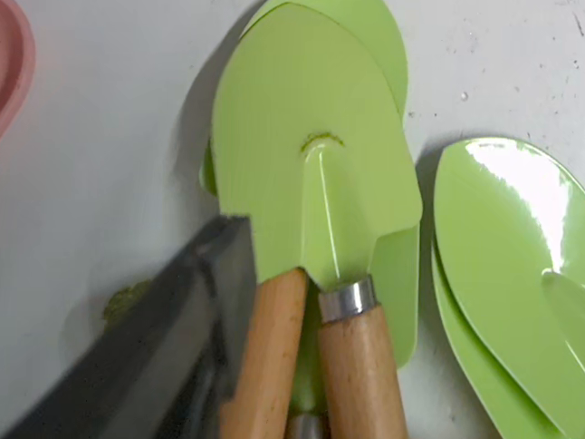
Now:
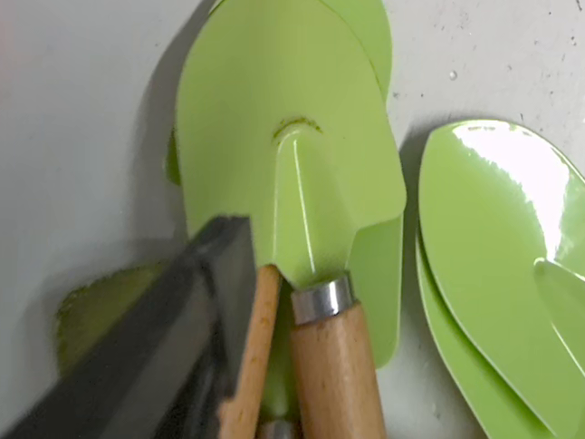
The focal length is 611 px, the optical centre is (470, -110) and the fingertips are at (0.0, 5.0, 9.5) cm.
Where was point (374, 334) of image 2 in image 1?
[394, 334]
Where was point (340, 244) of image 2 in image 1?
[362, 250]
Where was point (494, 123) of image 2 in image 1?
[503, 141]
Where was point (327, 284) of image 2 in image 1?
[351, 286]
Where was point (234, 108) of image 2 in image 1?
[263, 124]
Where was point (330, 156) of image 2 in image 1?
[352, 168]
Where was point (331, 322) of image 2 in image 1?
[356, 320]
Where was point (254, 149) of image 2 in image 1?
[282, 161]
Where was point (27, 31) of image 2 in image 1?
[72, 51]
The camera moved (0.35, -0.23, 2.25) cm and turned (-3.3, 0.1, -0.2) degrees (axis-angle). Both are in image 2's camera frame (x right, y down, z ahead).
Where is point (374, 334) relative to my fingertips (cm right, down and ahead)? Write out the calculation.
Same point in image 1: (394, 334)
Lens distortion: small
With the camera's turn undone = (394, 334) rotated by (3.3, -0.1, 0.2) degrees = (394, 282)
Disparity in y = 282 - 334 = -52 px
Pixels from centre = 282 - (-110) = 392 px
Depth = (focal length × move down - pixels from centre × move ahead) / disparity = (611 × (-0.23) - 392 × 2.25) / (-52) = (-140.53 - 882) / (-52) = -1022.53 / (-52) = 19.7 cm
Right of the camera ≈ -3.1 cm
Down from the camera ≈ 13.4 cm
From the fingertips = (right, down, depth) - fingertips = (-3.1, 13.4, 19.7) - (0.0, 5.0, 9.5) = (-3.1, 8.4, 10.2) cm
Between the fingers? no
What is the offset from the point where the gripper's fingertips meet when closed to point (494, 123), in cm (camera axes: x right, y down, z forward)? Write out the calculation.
Same point in image 1: (503, 141)
Lens distortion: small, but non-square pixels can throw off triangulation
Depth by eye ≈ 24.3 cm
Right of the camera ≈ 1.0 cm
Down from the camera ≈ 8.7 cm
From the fingertips = (right, down, depth) - fingertips = (1.0, 8.7, 24.3) - (0.0, 5.0, 9.5) = (1.0, 3.7, 14.8) cm
Between the fingers? no
